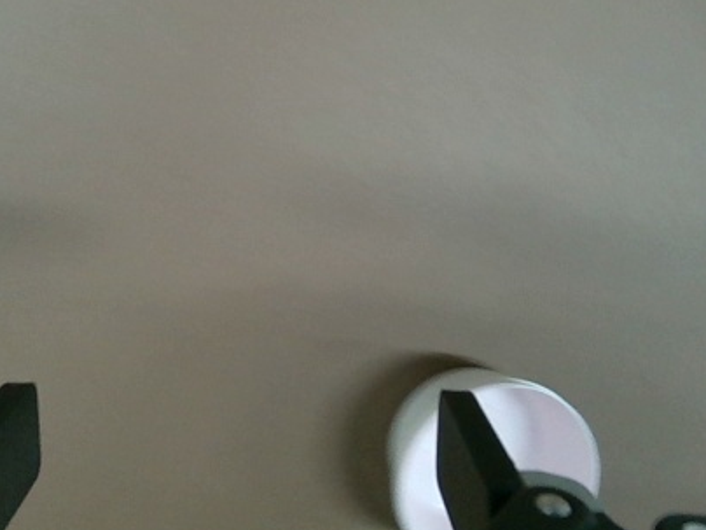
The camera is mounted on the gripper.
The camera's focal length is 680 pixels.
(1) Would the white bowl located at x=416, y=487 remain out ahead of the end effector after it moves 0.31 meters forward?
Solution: no
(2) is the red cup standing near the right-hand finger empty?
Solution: it's white, not red; looks empty
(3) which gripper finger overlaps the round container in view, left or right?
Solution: the right one
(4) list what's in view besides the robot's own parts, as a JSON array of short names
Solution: ["white cup-like container", "plain greyish-beige surface"]
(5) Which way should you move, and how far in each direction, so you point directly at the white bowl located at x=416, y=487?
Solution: right 0.08 meters, down 0.13 meters
